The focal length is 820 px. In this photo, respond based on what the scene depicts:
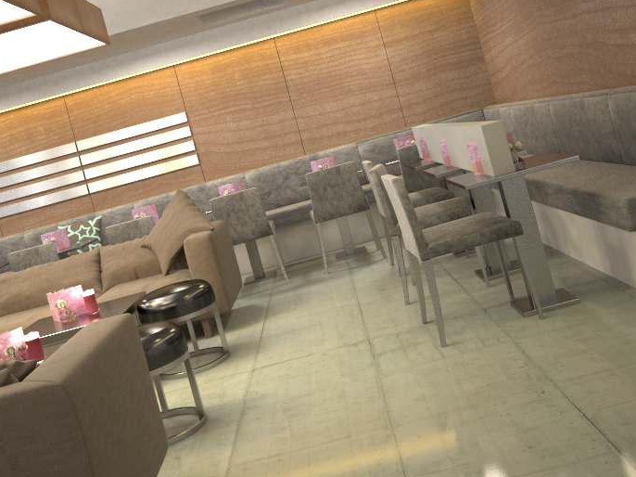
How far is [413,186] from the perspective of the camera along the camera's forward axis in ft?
20.2

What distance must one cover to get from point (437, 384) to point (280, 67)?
478cm

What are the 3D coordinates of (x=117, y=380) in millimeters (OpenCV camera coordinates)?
(-592, 416, 2458)

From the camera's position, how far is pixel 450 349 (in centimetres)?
362

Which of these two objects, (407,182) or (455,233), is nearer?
(455,233)

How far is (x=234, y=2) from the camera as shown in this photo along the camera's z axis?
6181 millimetres

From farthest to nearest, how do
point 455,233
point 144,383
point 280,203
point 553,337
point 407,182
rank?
point 280,203 → point 407,182 → point 455,233 → point 553,337 → point 144,383

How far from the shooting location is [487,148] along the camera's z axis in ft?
11.8

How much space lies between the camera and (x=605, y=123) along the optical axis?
4.41m

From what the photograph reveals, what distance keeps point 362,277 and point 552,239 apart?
1.32 metres

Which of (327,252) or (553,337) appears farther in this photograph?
(327,252)

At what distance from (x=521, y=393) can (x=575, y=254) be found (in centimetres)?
186

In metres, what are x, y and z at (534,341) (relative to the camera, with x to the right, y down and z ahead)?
(0.87, 0.41, 3.43)

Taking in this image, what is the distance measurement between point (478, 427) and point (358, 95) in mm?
5110

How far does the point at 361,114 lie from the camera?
7.51m

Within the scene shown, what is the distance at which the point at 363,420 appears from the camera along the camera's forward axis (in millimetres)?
3070

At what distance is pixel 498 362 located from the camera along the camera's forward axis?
330cm

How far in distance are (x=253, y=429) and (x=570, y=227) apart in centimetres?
219

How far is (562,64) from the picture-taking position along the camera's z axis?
17.6 ft

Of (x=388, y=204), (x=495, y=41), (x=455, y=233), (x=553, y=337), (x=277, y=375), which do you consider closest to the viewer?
(x=553, y=337)

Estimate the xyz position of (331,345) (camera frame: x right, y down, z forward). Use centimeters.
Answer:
(6, 53, 419)

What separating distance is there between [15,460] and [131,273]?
3.42 metres

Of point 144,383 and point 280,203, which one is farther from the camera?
point 280,203
